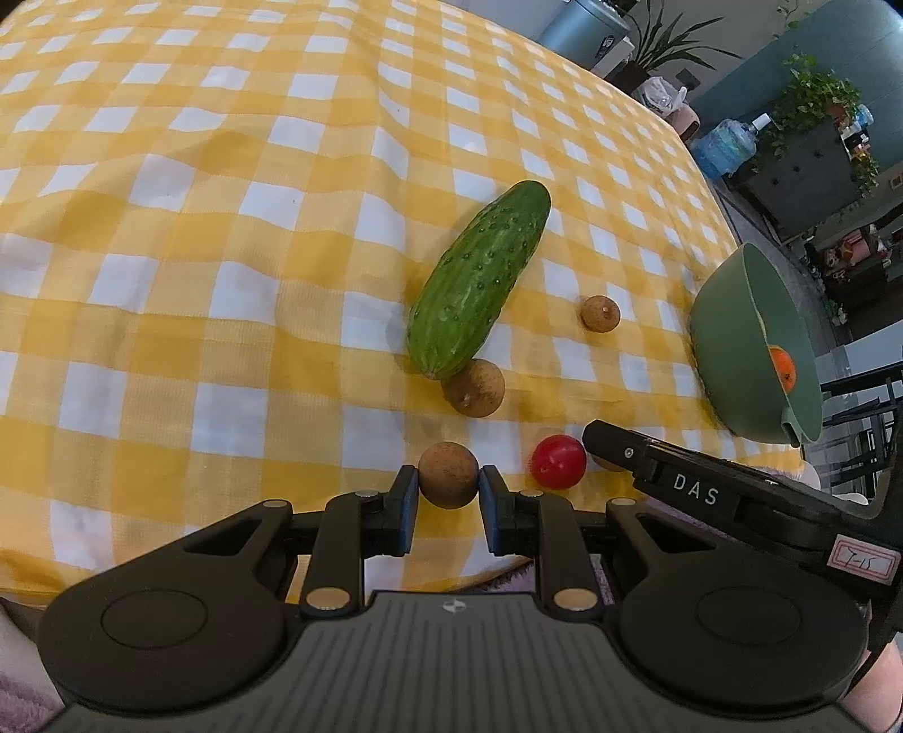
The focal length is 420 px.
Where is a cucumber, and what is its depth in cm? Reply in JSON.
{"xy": [462, 299], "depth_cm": 18.1}
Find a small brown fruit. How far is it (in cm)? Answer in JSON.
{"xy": [446, 467], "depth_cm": 14.4}
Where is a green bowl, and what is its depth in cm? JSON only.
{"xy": [744, 311], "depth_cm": 26.2}
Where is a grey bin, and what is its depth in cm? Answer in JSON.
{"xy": [587, 29], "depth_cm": 108.9}
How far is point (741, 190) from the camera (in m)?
2.197
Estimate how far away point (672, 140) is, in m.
0.548
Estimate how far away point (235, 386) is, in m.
0.156
